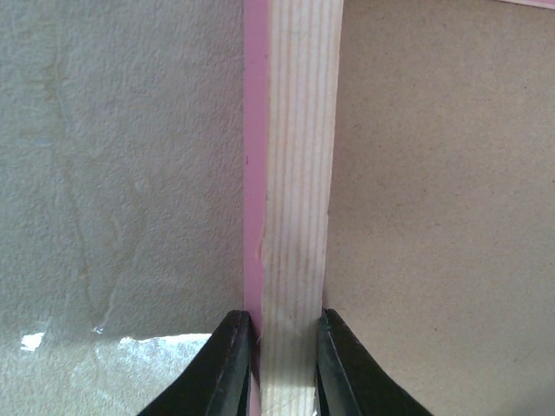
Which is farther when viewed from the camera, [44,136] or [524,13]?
[524,13]

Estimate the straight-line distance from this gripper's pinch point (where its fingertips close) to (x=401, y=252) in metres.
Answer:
0.042

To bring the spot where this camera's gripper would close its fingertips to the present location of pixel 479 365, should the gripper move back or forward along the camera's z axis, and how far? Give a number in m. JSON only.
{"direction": "forward", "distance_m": 0.033}

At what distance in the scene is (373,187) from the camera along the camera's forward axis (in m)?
0.094

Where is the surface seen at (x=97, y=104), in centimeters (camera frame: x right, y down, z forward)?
(-3.9, -2.3, 7.3)

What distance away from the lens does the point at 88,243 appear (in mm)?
80

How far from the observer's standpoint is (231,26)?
0.077 m

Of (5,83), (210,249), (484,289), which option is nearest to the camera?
(5,83)

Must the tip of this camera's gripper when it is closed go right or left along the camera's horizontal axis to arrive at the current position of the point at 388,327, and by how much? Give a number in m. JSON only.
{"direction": "right", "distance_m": 0.034}

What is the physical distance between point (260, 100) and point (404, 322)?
0.085 meters

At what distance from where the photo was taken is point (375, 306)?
0.346 feet

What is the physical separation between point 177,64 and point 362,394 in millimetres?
75

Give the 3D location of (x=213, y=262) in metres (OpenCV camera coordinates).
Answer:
(-0.018, 0.014, 0.092)

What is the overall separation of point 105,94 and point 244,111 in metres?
0.031

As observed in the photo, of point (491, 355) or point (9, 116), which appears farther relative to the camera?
point (491, 355)

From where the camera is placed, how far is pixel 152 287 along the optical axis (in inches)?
3.49

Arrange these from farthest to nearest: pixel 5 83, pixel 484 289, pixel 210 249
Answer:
pixel 484 289, pixel 210 249, pixel 5 83

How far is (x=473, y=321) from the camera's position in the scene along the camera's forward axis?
0.393 feet

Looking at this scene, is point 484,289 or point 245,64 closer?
point 245,64

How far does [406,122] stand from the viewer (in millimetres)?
92

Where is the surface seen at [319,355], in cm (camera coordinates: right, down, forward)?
(1.0, 3.6, 8.3)

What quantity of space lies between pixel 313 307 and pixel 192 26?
0.226 feet

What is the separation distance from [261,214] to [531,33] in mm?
95

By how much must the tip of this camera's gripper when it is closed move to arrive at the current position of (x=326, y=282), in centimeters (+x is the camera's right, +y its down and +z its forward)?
(1.3, -1.2, 0.4)

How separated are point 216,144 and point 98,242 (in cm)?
3.7

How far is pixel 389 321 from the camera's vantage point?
10.8cm

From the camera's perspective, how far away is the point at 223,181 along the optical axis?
86 mm
